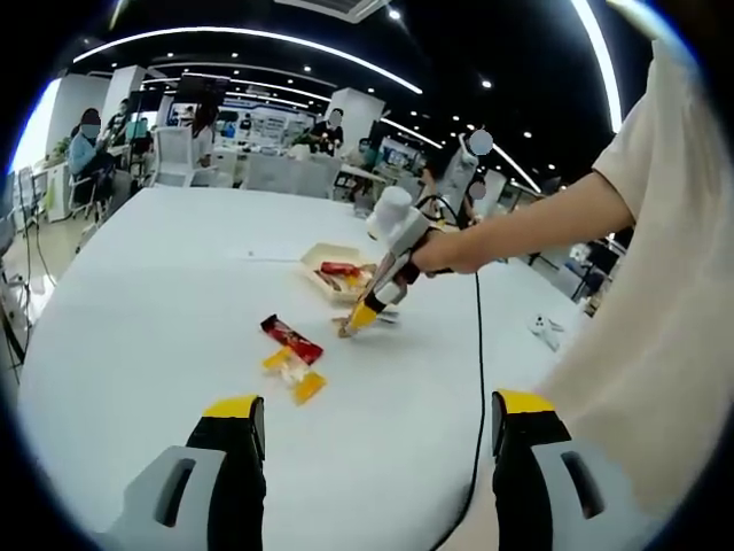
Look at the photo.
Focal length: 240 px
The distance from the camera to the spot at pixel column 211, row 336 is 0.283 meters.
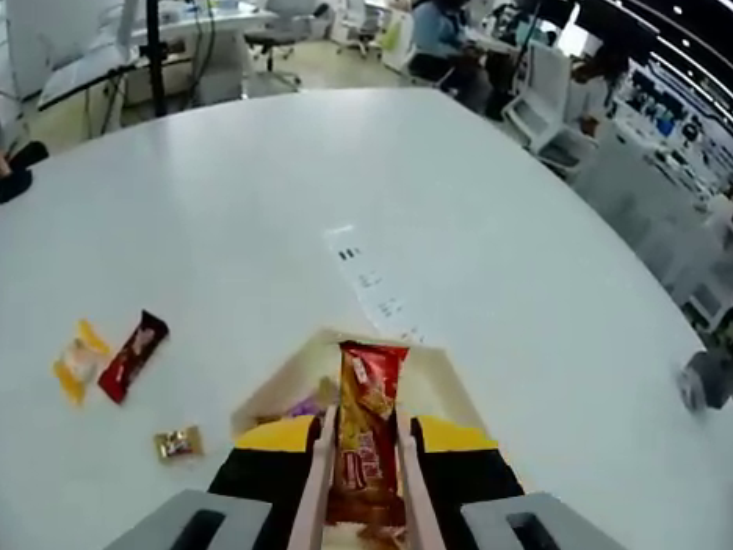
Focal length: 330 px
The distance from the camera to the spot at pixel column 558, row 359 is 0.354 meters.
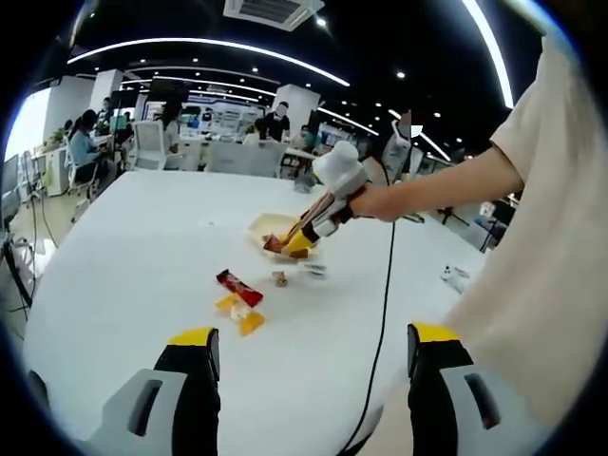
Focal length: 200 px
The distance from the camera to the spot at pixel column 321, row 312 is 0.375 meters.
